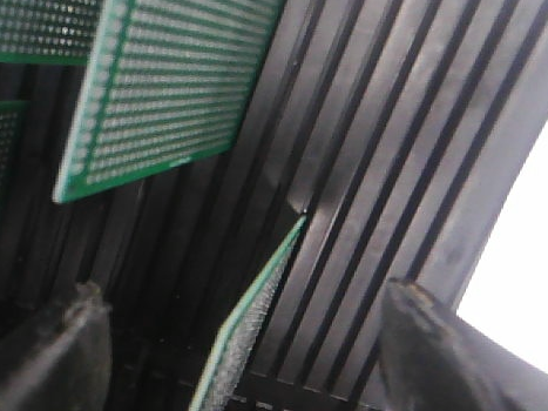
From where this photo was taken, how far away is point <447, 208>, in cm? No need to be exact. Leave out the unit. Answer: 17
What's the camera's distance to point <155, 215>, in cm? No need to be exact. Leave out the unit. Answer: 17
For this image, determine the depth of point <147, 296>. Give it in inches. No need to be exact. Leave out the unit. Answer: 7
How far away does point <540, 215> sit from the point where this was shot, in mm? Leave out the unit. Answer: 205
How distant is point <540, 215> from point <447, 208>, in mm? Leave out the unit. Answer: 54
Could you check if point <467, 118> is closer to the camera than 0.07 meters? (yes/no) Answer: No
